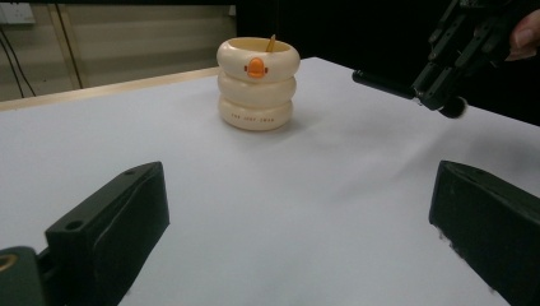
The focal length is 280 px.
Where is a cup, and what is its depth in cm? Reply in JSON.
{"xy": [257, 83], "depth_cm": 32.3}
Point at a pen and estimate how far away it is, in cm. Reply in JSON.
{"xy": [382, 83], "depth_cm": 25.3}
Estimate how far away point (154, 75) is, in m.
1.622
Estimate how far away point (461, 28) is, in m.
0.271
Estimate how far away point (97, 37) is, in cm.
133.2
